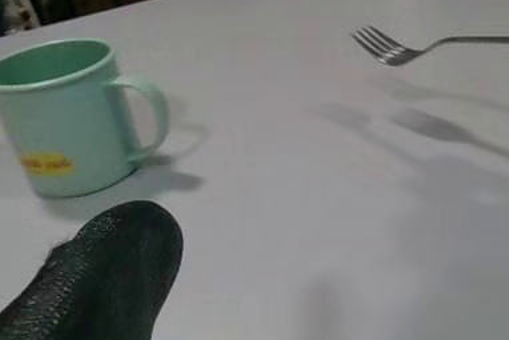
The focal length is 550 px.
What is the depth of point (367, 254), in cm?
27.7
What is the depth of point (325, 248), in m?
0.28
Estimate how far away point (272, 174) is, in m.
0.35
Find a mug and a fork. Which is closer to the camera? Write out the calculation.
Mug: pixel (56, 92), depth ≈ 30.0 cm
Fork: pixel (395, 59), depth ≈ 43.8 cm
Depths: 30.0 < 43.8
Closer: mug
